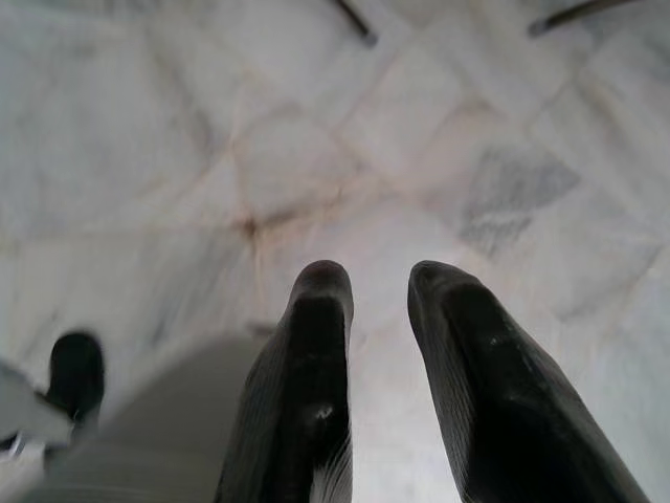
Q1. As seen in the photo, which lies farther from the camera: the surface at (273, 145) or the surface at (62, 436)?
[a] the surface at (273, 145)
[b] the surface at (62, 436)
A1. a

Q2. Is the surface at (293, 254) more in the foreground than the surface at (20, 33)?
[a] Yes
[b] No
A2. a

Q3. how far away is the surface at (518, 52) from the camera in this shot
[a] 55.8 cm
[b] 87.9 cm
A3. b

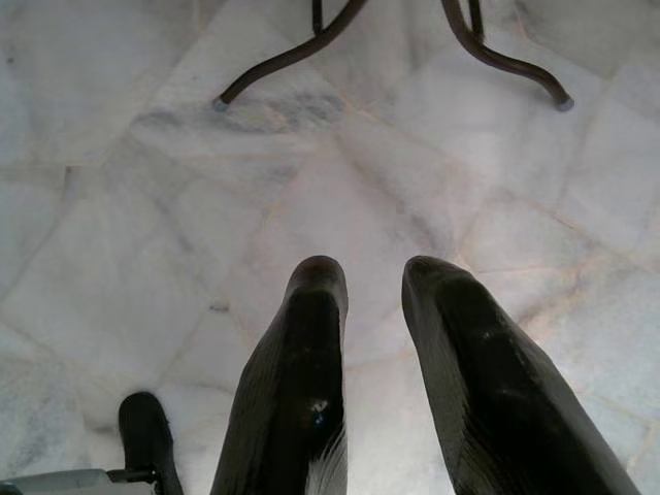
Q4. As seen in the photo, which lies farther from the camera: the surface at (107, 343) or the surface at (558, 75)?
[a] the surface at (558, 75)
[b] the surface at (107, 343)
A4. a

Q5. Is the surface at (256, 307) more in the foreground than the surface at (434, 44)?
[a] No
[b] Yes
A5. b

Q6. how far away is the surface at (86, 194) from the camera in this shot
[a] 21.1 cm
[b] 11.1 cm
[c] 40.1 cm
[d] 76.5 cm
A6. d

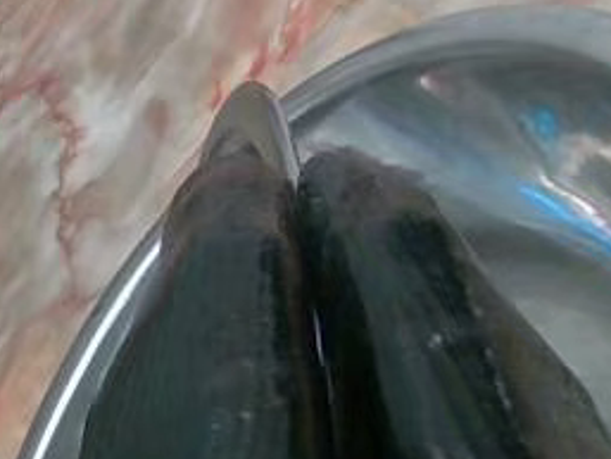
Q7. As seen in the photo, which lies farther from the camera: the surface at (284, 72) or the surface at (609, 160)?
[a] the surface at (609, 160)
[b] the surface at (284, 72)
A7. b

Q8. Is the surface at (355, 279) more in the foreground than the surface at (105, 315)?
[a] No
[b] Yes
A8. b

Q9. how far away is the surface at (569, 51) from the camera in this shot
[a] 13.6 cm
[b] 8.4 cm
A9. a

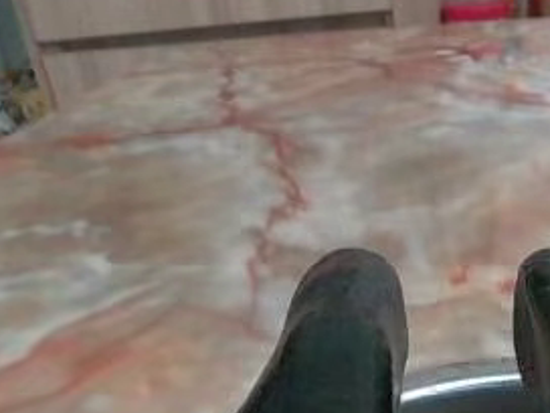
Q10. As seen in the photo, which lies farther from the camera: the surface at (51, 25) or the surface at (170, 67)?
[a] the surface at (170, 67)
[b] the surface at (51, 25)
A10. b

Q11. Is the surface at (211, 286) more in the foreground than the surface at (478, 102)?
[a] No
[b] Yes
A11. b

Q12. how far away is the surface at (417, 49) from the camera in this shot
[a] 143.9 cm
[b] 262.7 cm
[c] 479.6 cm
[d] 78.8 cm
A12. d

